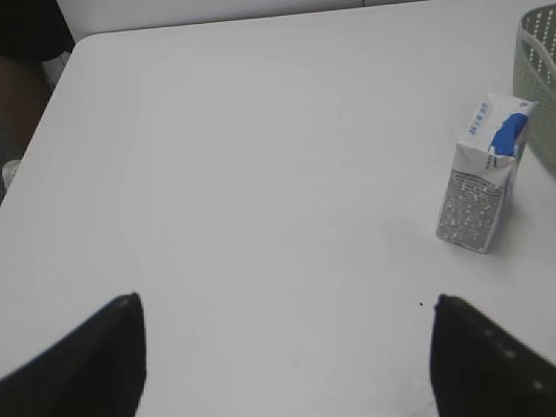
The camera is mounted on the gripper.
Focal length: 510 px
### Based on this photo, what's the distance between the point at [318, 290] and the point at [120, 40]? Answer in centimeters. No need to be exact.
45 centimeters

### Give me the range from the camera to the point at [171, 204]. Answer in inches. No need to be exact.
18 inches

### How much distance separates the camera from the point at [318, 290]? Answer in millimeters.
382 millimeters

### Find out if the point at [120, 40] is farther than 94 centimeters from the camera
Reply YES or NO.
NO

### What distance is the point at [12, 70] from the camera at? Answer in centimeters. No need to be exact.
108 centimeters

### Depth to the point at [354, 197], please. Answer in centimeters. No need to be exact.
44 centimeters

